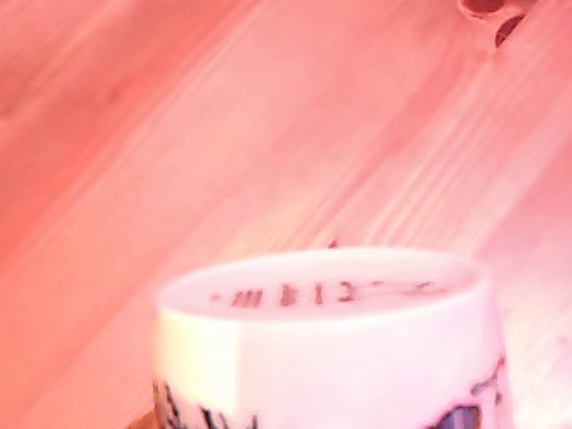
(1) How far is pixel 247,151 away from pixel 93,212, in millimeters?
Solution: 66 mm
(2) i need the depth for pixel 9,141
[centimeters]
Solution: 33.0 cm
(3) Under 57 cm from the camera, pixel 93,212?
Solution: yes
